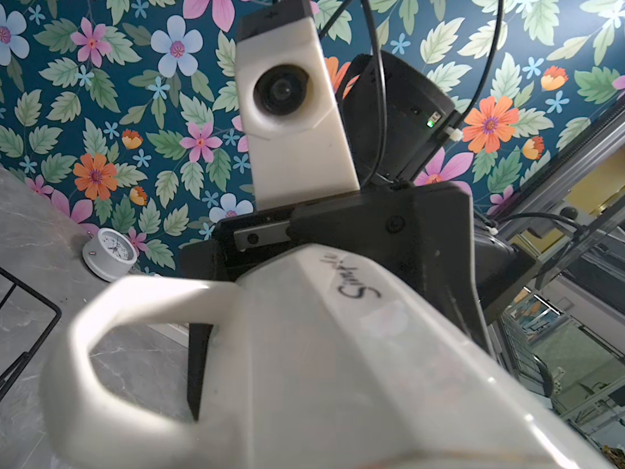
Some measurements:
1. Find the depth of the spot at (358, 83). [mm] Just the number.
250
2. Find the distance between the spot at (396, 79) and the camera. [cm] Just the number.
24.5
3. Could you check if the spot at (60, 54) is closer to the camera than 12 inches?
nope
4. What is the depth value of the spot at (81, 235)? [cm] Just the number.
59.7
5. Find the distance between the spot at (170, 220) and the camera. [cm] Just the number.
71.7
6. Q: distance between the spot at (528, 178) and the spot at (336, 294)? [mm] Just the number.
808
